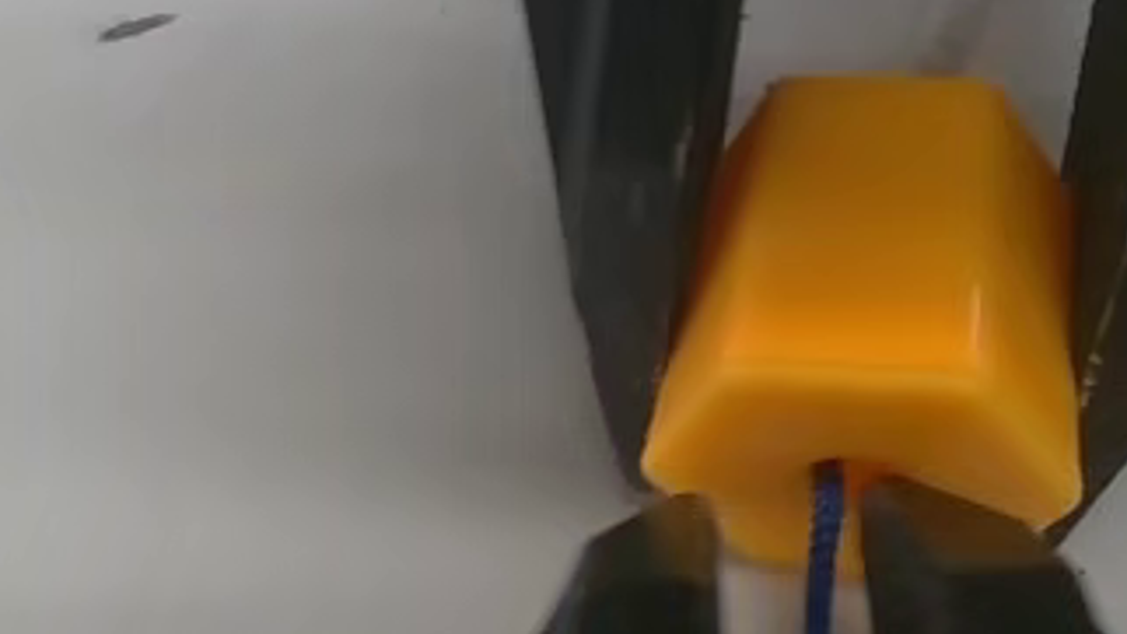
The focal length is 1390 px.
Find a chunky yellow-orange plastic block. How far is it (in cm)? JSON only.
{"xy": [883, 299], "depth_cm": 9.4}
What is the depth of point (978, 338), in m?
0.091
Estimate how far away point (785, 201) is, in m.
0.101
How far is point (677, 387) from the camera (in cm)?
10.2
